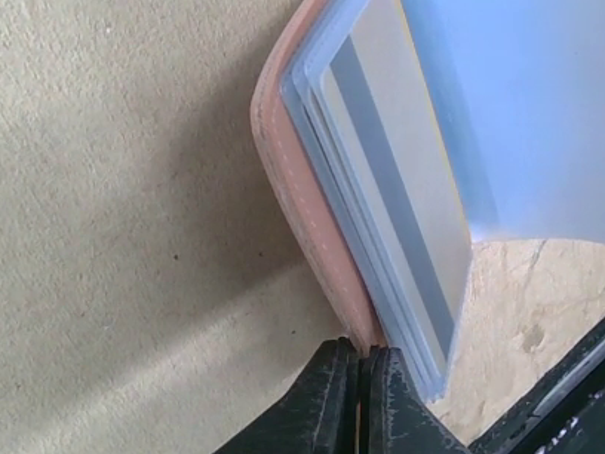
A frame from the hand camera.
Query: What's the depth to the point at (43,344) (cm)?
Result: 14.8 centimetres
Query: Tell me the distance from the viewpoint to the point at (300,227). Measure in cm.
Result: 12.5 centimetres
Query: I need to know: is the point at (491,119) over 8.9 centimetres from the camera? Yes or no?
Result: yes
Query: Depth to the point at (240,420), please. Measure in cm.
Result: 18.0 centimetres
